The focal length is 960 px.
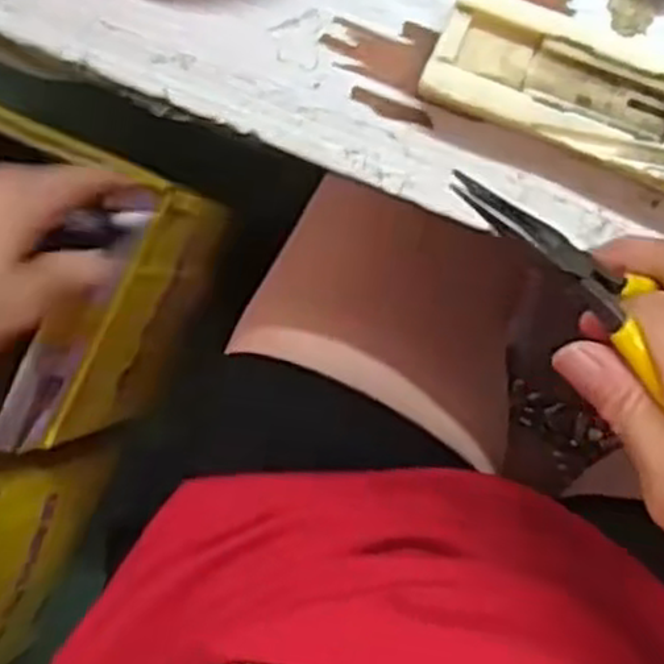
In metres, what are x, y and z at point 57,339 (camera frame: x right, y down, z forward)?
(-0.194, 0.003, 0.692)

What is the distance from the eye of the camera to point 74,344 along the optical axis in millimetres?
729

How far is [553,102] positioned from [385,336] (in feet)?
0.705

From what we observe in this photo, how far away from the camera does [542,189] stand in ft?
1.180

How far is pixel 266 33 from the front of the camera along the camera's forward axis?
1.221ft

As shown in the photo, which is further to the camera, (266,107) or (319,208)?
(319,208)

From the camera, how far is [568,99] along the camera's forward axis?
1.129 feet

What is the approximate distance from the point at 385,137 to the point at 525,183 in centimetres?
5.7

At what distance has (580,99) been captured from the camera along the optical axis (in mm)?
344

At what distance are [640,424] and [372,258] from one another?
25.9 centimetres

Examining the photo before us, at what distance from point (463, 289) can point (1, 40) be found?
26.9cm

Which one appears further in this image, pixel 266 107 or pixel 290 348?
pixel 290 348

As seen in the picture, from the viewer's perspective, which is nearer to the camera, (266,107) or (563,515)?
(266,107)

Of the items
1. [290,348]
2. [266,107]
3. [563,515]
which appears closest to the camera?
[266,107]

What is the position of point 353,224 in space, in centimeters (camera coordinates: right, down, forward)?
(1.2, -6.0, 52.0)

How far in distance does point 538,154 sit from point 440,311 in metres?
0.178

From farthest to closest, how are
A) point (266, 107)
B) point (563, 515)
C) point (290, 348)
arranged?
point (290, 348), point (563, 515), point (266, 107)

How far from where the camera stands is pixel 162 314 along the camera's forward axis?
0.893 m

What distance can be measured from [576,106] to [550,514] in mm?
176

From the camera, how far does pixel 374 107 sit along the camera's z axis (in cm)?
36.6

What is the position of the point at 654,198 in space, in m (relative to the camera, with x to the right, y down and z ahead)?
(0.121, -0.050, 0.351)

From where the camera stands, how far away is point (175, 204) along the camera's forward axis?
79.2 cm

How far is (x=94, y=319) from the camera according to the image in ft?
2.408
